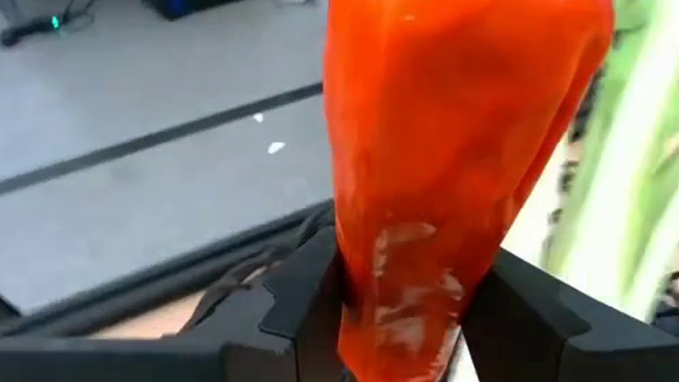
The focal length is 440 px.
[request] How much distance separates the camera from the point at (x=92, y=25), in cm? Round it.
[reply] 212 cm
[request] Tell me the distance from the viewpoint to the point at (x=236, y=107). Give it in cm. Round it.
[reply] 171 cm
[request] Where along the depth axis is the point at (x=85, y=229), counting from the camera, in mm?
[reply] 1366 mm
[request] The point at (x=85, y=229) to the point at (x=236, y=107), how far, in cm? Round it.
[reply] 67 cm
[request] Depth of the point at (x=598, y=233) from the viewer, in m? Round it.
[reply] 0.16 m
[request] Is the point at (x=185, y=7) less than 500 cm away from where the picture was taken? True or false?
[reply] true
